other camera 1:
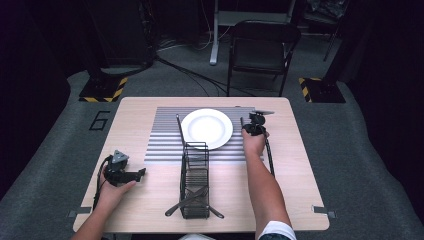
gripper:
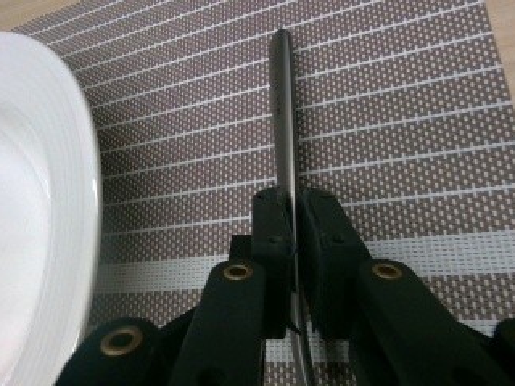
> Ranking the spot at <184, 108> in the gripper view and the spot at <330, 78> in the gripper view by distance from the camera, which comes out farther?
the spot at <184, 108> in the gripper view
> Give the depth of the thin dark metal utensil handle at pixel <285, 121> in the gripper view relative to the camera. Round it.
5 inches
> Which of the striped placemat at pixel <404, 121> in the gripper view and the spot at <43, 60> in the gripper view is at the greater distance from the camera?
the spot at <43, 60> in the gripper view
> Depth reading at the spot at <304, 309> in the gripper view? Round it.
3 inches
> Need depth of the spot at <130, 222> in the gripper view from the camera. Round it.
6 inches
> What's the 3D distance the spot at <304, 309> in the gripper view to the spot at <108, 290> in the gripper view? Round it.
3 inches
